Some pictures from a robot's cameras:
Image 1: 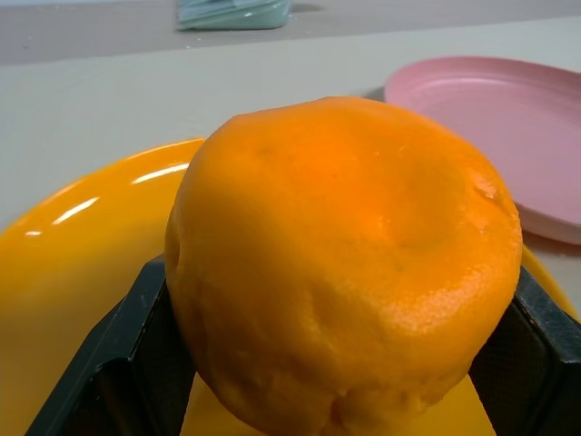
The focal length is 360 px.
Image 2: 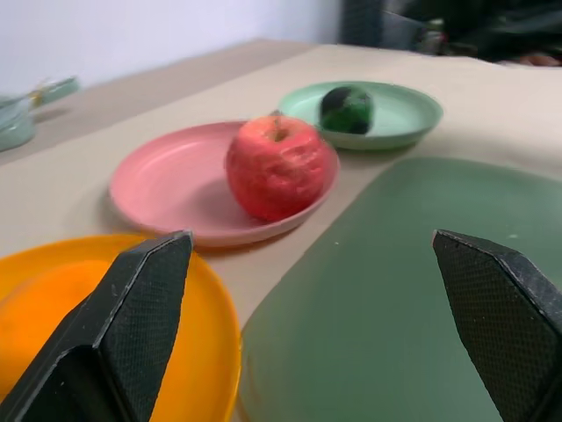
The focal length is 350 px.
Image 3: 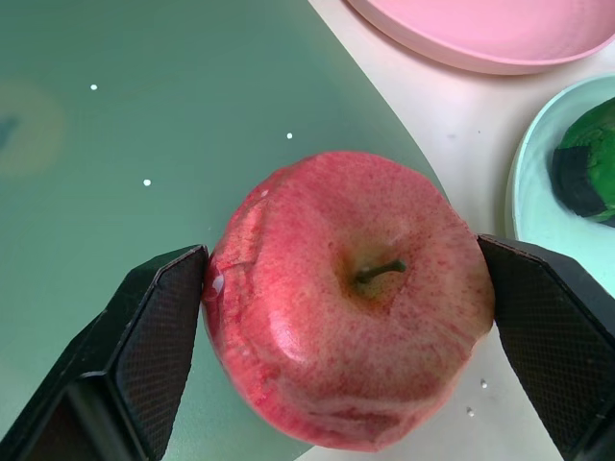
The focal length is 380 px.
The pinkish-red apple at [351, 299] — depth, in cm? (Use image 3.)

approximately 8.1 centimeters

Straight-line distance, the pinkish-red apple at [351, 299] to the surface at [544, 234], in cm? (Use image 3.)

approximately 14.2 centimeters

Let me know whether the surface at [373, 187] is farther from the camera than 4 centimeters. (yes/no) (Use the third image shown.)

yes

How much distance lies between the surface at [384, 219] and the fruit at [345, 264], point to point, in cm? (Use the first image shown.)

approximately 1.1 centimeters

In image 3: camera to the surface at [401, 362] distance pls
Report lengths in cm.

approximately 7.7 centimeters

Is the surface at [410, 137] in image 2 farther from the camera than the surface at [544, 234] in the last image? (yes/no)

yes

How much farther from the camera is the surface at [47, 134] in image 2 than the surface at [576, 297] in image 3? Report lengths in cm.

36.4 centimeters

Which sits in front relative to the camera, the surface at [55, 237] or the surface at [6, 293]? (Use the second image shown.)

the surface at [6, 293]

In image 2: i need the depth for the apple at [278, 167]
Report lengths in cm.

approximately 23.6 centimeters

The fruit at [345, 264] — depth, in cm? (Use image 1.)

approximately 5.4 centimeters

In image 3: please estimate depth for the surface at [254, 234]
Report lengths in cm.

approximately 8.1 centimeters

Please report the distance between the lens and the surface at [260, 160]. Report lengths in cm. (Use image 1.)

approximately 6.1 centimeters

